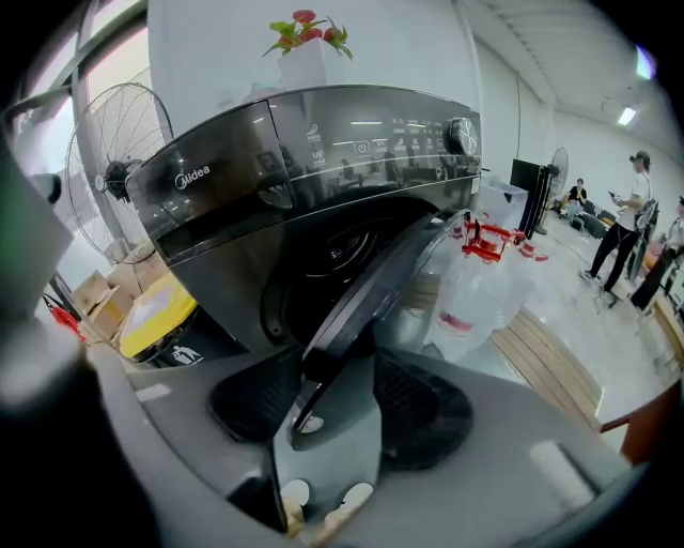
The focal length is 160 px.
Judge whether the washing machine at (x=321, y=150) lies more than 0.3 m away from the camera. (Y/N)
N
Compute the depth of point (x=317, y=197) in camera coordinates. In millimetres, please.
Roughly 177 mm from the viewpoint.
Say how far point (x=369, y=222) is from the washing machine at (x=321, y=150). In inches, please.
Just about 4.2 in.
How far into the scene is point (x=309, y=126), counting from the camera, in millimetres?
132 mm.
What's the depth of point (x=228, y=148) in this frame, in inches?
Its depth is about 4.7 in.
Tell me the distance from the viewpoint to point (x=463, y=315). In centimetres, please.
Roughly 43.8 cm from the viewpoint.
